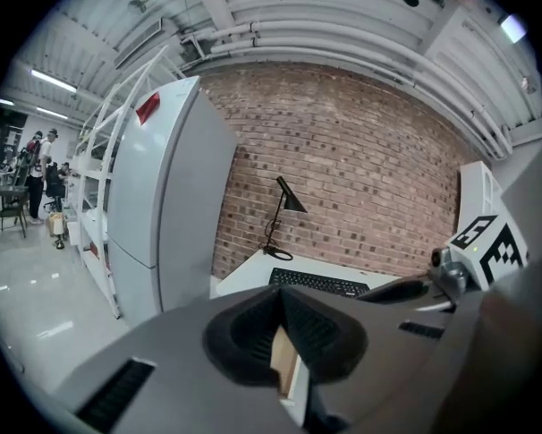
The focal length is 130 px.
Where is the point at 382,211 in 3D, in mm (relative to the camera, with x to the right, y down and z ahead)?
(801, -44, 799)

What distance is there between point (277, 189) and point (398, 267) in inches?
44.55

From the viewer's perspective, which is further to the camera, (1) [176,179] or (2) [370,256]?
(2) [370,256]

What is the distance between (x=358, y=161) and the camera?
824 mm

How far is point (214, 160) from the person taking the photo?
0.724 m

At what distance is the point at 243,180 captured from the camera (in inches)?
38.39

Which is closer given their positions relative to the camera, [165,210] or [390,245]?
[165,210]

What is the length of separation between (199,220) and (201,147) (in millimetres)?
396

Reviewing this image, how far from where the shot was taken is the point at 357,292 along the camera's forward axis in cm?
43.8

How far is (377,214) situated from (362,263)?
14.80 inches

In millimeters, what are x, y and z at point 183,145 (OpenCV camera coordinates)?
(-375, -307, 490)

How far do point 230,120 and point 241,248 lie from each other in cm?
105.8

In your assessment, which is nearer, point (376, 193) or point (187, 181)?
point (187, 181)

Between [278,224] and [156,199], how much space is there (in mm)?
712

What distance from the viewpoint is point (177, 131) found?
0.433 m

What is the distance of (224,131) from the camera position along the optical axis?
0.729 meters

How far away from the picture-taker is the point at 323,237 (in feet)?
2.894

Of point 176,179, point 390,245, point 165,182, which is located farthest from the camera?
point 390,245

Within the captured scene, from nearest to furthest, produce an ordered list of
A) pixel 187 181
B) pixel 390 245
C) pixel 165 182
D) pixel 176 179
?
1. pixel 165 182
2. pixel 176 179
3. pixel 187 181
4. pixel 390 245

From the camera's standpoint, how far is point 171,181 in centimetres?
48.4

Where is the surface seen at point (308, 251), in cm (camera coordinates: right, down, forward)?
(25.8, 23.8, 90.2)

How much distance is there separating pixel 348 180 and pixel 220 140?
34.22 inches

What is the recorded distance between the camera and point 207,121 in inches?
22.36
